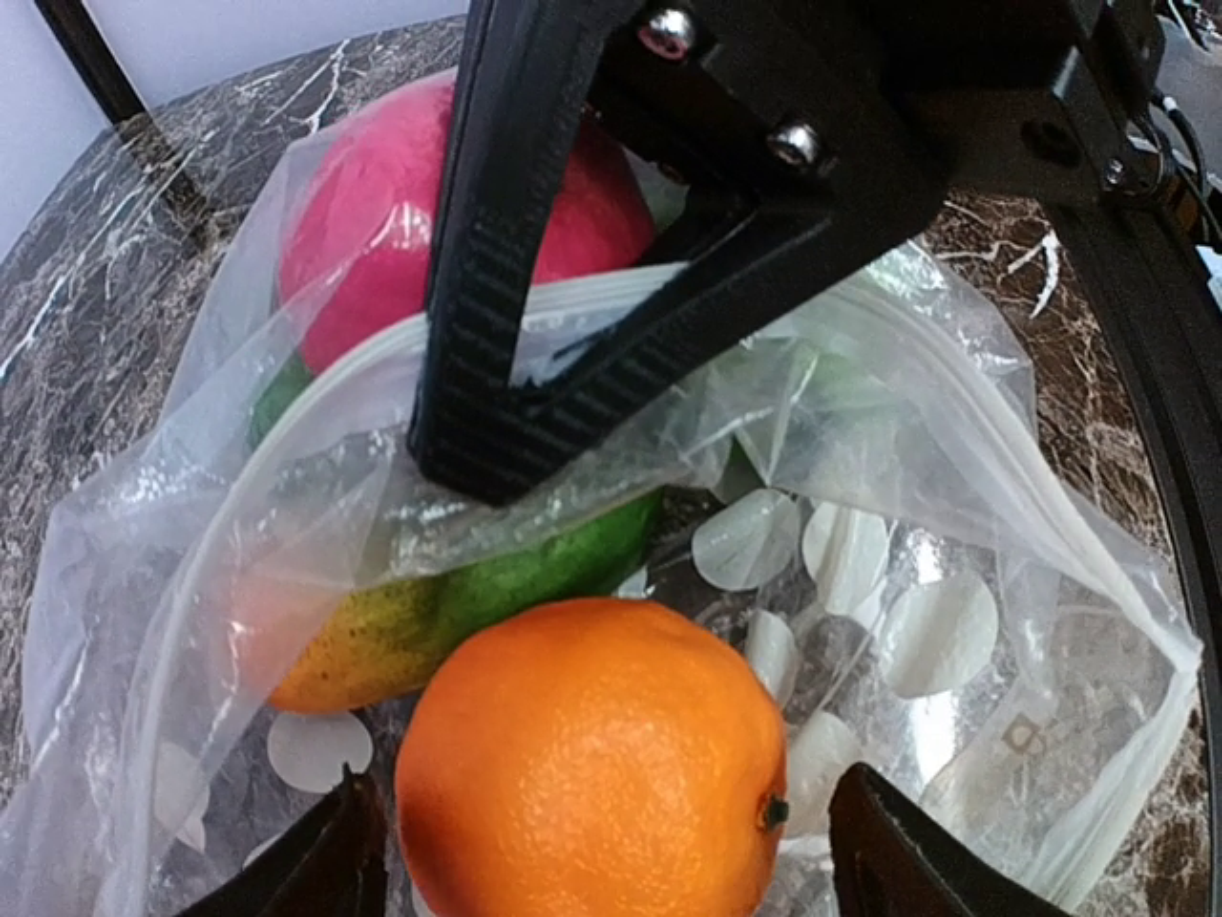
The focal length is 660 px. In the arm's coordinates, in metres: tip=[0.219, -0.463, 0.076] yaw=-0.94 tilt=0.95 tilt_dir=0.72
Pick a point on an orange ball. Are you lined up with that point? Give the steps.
Orange ball: pixel (592, 763)
Spot straight below the gripper: (610, 808)
Error right in the picture ~ 0.000 m
Error up in the picture ~ 0.006 m
Picture right, in the arm's axes = (cos(yaw), sin(yaw)) = (cos(-0.94), sin(-0.94)) = (0.590, -0.808)
Picture up, in the arm's axes = (-sin(yaw), cos(yaw)) = (0.808, 0.590)
Move = error right * picture right + error up * picture up = 0.000 * (0.590, -0.808) + 0.006 * (0.808, 0.590) = (0.005, 0.004) m
New position = tip + move = (0.219, -0.463) + (0.005, 0.004) = (0.224, -0.459) m
Length of the move = sqrt(0.005**2 + 0.004**2) = 0.006 m
Lined up (within 0.02 m)? 0.006 < 0.02, so yes
